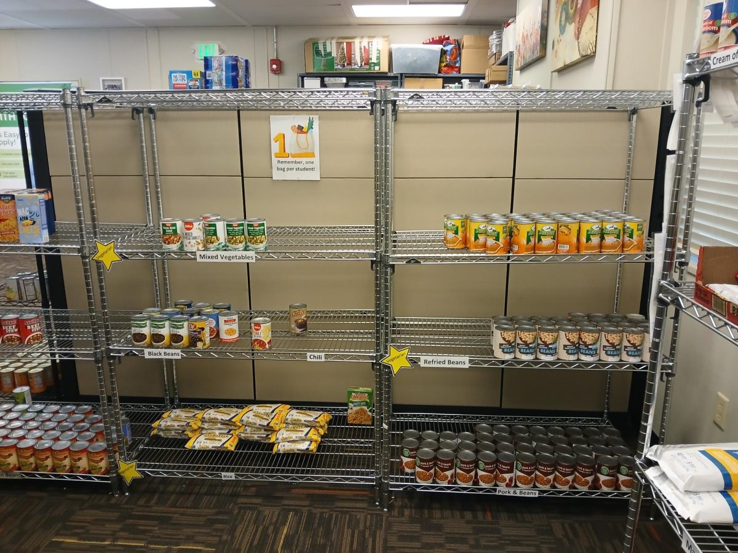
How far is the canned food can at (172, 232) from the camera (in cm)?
210.4
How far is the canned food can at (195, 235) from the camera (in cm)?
208.6
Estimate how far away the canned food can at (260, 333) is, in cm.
217.4
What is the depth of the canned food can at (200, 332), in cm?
214.6
